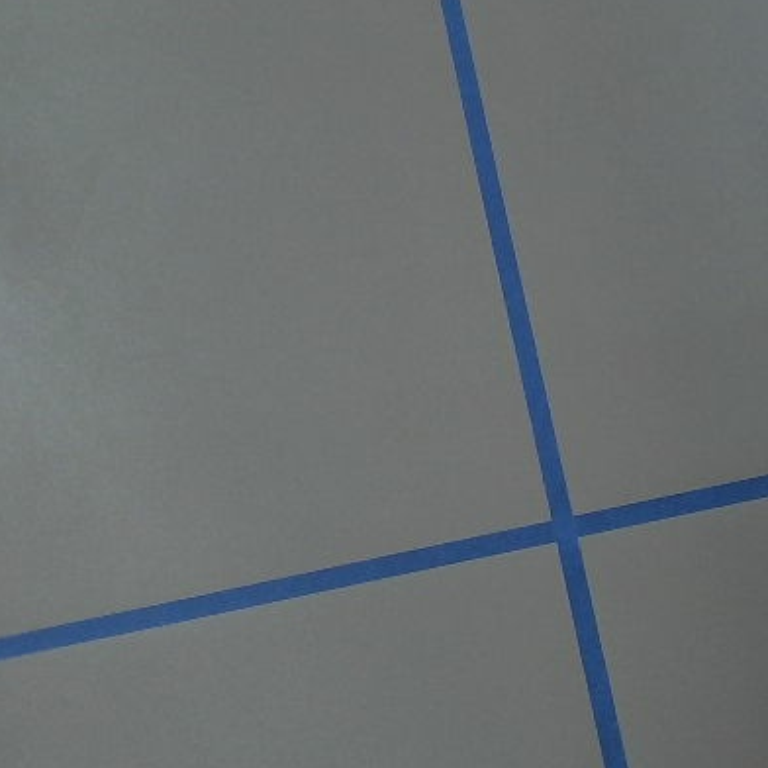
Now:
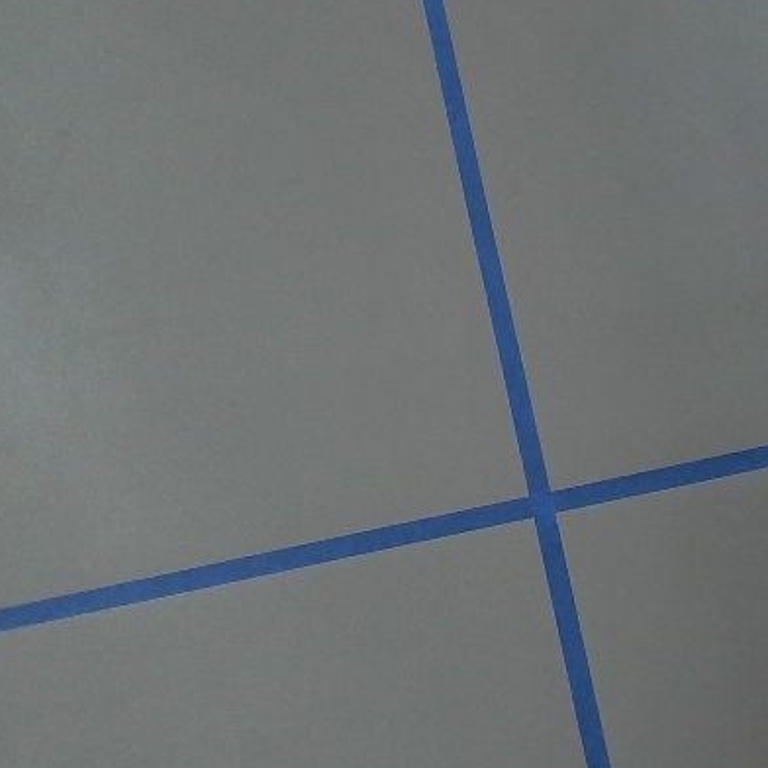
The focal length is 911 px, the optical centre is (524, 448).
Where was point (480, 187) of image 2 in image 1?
[503, 212]
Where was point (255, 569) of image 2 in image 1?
[281, 592]
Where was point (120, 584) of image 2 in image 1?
[148, 607]
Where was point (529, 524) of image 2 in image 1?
[552, 548]
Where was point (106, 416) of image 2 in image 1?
[134, 440]
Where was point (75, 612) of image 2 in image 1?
[104, 634]
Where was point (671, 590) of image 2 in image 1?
[693, 615]
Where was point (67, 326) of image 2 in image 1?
[96, 351]
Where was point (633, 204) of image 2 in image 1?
[655, 229]
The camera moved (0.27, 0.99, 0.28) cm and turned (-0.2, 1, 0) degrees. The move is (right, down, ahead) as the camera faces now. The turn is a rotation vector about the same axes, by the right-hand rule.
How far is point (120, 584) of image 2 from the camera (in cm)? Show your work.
Match in image 1: (148, 607)
Lens distortion: small
Without the rotation = (148, 607) rotated by (0.2, -1, 0) degrees = (129, 605)
Parallax in y = 605 − 584 = 21 px
Pixels from centre = 605 − 448 = 157 px
Depth = (focal length × move down − pixels from centre × move ahead) / parallax = (911 × 0.99 − 157 × 0.28) / 21 = (901.89 − 43.96) / 21 = 857.93 / 21 = 40.9 cm
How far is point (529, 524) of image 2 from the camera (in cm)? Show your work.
Match in image 1: (552, 548)
Lens distortion: small
Without the rotation = (552, 548) rotated by (0.2, -1, 0) degrees = (536, 545)
Parallax in y = 545 − 524 = 21 px
Pixels from centre = 545 − 448 = 97 px
Depth = (focal length × move down − pixels from centre × move ahead) / parallax = (911 × 0.99 − 97 × 0.28) / 21 = (901.89 − 27.16) / 21 = 874.73 / 21 = 41.7 cm
